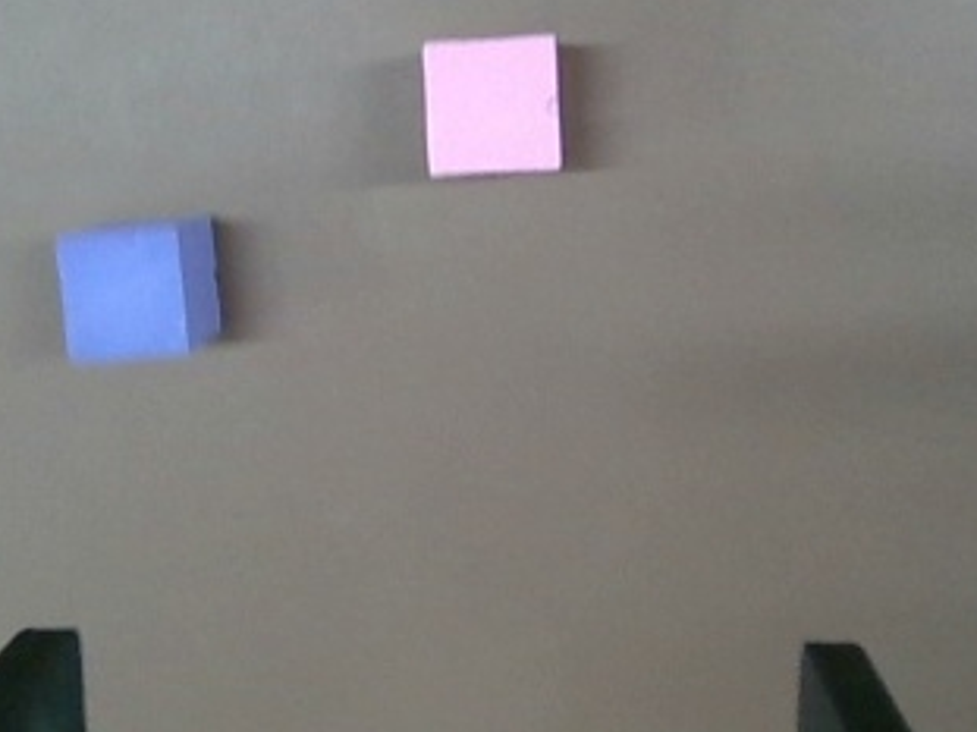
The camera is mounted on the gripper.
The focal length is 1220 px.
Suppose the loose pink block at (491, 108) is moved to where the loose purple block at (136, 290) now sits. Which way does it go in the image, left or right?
left
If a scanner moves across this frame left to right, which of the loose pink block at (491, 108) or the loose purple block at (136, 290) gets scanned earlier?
the loose purple block
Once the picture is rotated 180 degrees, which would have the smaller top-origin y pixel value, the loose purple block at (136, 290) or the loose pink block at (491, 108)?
the loose purple block
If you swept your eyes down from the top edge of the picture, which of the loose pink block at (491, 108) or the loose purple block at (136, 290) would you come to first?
the loose pink block
